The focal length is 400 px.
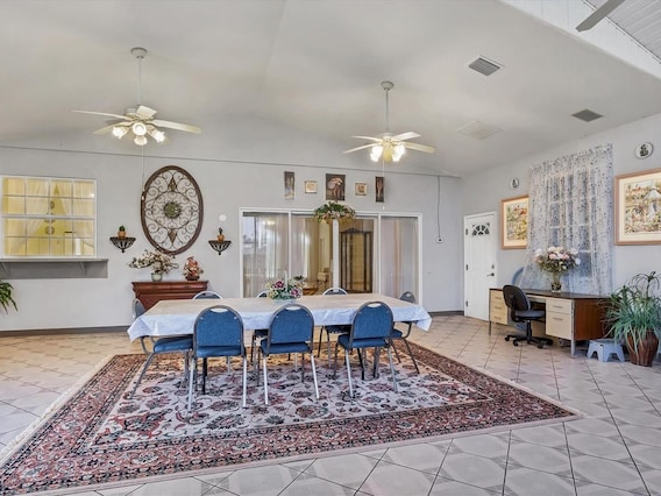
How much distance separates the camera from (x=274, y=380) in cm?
404

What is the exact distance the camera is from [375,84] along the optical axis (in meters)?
5.15

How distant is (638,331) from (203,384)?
183 inches

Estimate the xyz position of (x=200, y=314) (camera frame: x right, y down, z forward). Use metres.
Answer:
(-1.05, 0.54, 3.25)

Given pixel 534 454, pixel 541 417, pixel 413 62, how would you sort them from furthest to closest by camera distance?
pixel 413 62
pixel 541 417
pixel 534 454

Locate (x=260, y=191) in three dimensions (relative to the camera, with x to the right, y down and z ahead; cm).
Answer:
(-125, -100, 715)

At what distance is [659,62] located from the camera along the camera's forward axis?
4.00 meters

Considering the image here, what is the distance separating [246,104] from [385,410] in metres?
5.20

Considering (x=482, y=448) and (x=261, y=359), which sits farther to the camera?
(x=261, y=359)

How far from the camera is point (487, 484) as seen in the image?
221 cm

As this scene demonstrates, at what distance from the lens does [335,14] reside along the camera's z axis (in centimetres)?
387

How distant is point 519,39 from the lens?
3.79 m

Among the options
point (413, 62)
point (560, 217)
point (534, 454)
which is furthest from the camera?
point (560, 217)

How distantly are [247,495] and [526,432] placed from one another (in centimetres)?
197

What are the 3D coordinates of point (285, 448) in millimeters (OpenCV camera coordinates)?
(-290, 1299, 2605)

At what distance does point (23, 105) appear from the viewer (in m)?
5.03

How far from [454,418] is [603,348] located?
2816 mm

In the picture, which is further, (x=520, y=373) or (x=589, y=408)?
(x=520, y=373)

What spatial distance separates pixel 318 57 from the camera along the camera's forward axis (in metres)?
4.69

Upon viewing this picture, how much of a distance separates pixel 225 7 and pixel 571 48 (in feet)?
10.8

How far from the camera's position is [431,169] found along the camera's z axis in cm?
796

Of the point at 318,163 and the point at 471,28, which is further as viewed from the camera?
the point at 318,163

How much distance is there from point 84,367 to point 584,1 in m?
6.20
